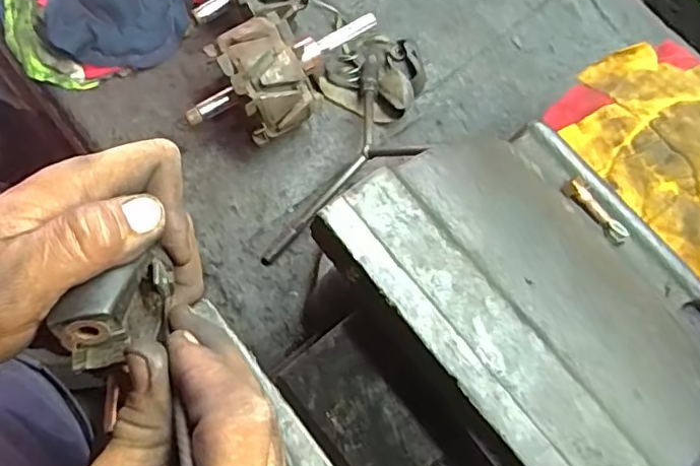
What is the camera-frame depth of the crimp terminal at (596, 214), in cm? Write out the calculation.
Opposite edges: (567, 179), (627, 241)
True size across the view ≈ 5.4 cm
Apparent size = √((627 − 567)² + (241 − 179)²) = 86 px
Focal length ≈ 590 px
Distance from the camera = focal length × true size ÷ apparent size = 590 × 5.4 ÷ 86 = 37.0 cm
